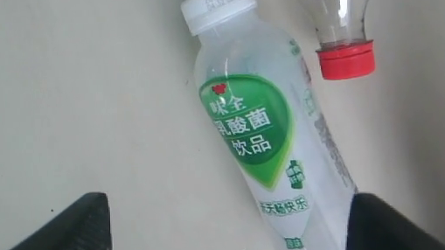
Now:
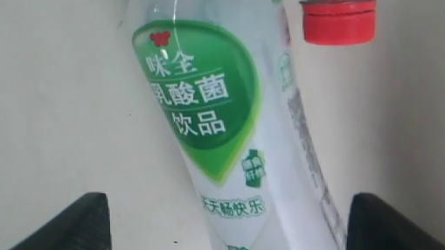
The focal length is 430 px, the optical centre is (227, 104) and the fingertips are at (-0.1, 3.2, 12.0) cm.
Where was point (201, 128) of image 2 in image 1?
[254, 148]
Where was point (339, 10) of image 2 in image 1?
[345, 53]
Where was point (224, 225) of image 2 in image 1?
[279, 221]
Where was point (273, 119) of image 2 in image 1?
[304, 136]
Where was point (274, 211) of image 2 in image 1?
[316, 206]
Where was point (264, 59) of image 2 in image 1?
[293, 95]
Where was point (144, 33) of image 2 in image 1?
[207, 87]
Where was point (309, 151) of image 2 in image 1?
[338, 160]
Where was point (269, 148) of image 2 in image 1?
[305, 158]
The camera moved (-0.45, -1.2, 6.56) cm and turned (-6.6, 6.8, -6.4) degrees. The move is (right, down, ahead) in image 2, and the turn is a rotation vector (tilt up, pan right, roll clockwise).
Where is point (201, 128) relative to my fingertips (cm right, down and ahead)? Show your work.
Match in image 1: (254, 148)
Lens distortion: small
Without the rotation = (254, 148) rotated by (6.6, -6.8, 6.4) degrees = (201, 98)
Disparity in y = 98 - 128 = -30 px
Pixels from centre = 98 - 104 = -6 px
Depth = (focal length · move down - pixels from centre · move ahead) / disparity = (430 · (-1.2) - (-6) · 6.56) / (-30) = (-516 - (-39.36)) / (-30) = -476.64 / (-30) = 15.9 cm
Right of the camera = (x - centre x) · depth / focal length = (201 - 227) · 15.9 / 430 = -1.0 cm
Down from the camera = (y - centre y) · depth / focal length = (128 - 104) · 15.9 / 430 = 0.9 cm
Offset = (right, down, depth) - fingertips = (-1.0, 0.9, 15.9) - (-0.1, 3.2, 12.0) = (-0.9, -2.3, 3.9) cm
Is that point where the fingertips would close? no
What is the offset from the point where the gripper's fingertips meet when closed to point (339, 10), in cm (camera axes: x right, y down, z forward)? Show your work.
Match in image 1: (345, 53)
Lens distortion: small
Without the rotation = (345, 53) rotated by (6.6, -6.8, 6.4) degrees = (301, 15)
Disparity in x = 301 - 339 = -38 px
Pixels from centre = 301 - 227 = 74 px
Depth = (focal length · move right - pixels from centre · move ahead) / disparity = (430 · (-0.45) - 74 · 6.56) / (-38) = (-193.5 - 485.44) / (-38) = -678.94 / (-38) = 17.9 cm
Right of the camera = (x - centre x) · depth / focal length = (339 - 227) · 17.9 / 430 = 4.7 cm
Down from the camera = (y - centre y) · depth / focal length = (10 - 104) · 17.9 / 430 = -3.9 cm
Offset = (right, down, depth) - fingertips = (4.7, -3.9, 17.9) - (-0.1, 3.2, 12.0) = (4.8, -7.1, 5.9) cm
Is that point where the fingertips would close? no
